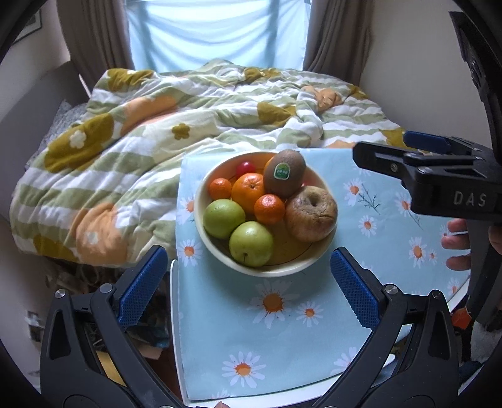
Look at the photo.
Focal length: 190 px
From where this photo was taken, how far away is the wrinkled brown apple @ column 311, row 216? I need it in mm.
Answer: about 211 mm
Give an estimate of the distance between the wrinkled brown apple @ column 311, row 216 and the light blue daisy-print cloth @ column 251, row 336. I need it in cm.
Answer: about 16.6 cm
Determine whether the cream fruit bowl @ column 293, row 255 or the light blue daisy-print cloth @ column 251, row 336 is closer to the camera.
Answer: the light blue daisy-print cloth
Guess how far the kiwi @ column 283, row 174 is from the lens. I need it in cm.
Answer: about 23.0 cm
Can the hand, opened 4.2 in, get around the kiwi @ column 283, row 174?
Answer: yes
